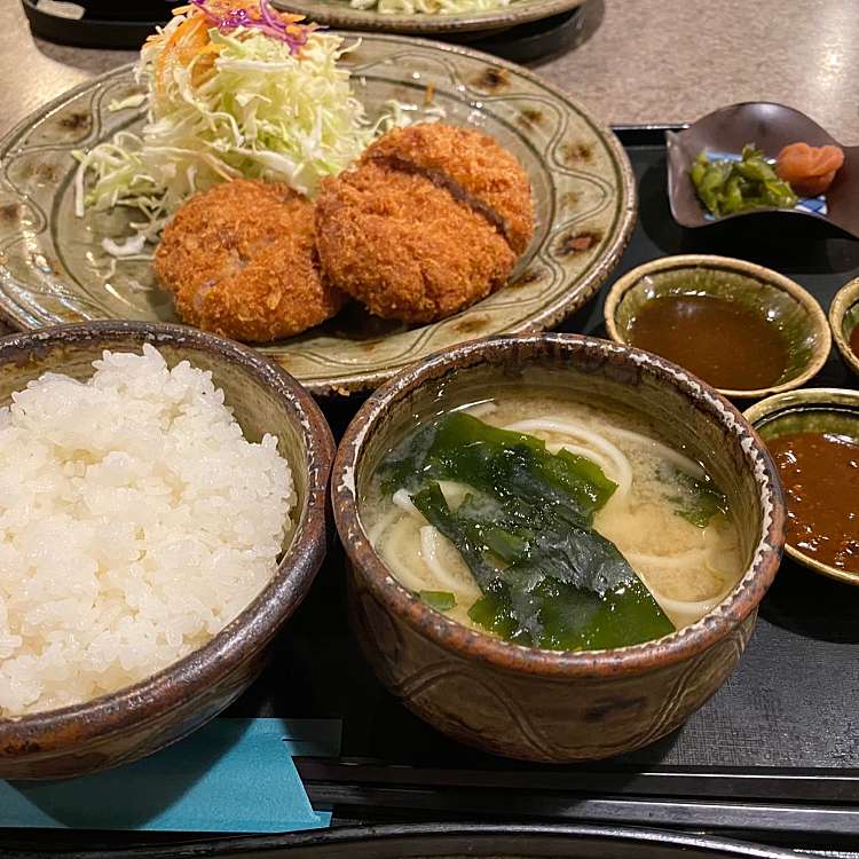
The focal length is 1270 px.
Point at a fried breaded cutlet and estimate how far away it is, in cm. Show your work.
Position in the image: (424, 222)
Endpoints: (323, 266), (527, 179)
Span in pixels = sqrt((527 - 323)^2 + (266 - 179)^2) = 222 px
Physical span ≈ 8.2 cm
Depth = focal length * physical span / span in pixels = 1270 * 8.2 / 222 = 46.9 cm
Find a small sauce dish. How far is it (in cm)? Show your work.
Position in the image: (722, 323)
Endpoints: (609, 291), (827, 351)
Span in pixels = sqrt((827 - 609)^2 + (351 - 291)^2) = 226 px
Physical span ≈ 8.3 cm
Depth = focal length * physical span / span in pixels = 1270 * 8.3 / 226 = 46.6 cm
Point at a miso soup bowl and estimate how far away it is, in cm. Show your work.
Position in the image: (538, 678)
Endpoints: (504, 754), (614, 345)
Span in pixels = sqrt((614 - 504)^2 + (754 - 345)^2) = 424 px
Physical span ≈ 10.7 cm
Depth = focal length * physical span / span in pixels = 1270 * 10.7 / 424 = 32.0 cm
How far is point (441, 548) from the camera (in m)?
0.345
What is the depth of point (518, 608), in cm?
32.8
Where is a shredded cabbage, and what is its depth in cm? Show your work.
Position in the image: (227, 119)
Endpoints: (78, 170), (348, 80)
Span in pixels = sqrt((348 - 78)^2 + (170 - 80)^2) = 285 px
Physical span ≈ 12.0 cm
Depth = focal length * physical span / span in pixels = 1270 * 12.0 / 285 = 53.5 cm
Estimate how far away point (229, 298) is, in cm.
45.9
